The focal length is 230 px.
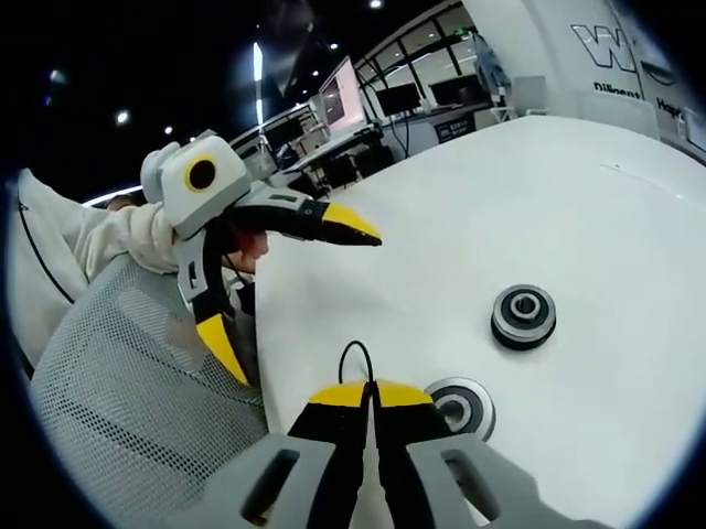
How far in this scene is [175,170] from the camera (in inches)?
4.47

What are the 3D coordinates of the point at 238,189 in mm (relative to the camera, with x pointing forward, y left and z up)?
(167, 104, 68)

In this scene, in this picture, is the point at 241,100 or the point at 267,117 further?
the point at 267,117

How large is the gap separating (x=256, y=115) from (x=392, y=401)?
17.608 ft

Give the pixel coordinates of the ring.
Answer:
(355,359)

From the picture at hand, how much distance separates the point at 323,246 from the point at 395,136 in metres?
2.30

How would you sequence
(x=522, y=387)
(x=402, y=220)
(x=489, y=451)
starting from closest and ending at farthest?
(x=489, y=451) < (x=522, y=387) < (x=402, y=220)

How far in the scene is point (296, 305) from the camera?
24.6cm

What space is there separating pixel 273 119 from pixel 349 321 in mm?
5268

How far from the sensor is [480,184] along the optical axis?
0.29 m

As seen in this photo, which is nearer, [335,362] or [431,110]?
[335,362]

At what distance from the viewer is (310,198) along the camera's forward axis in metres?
0.18

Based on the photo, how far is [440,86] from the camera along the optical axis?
235.5 cm

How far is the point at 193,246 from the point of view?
0.15 m

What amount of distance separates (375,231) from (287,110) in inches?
207.60

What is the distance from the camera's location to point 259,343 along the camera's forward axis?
22.1 centimetres

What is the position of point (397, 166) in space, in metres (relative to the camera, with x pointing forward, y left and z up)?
(0.534, -0.084, 0.257)

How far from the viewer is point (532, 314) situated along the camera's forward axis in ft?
0.35
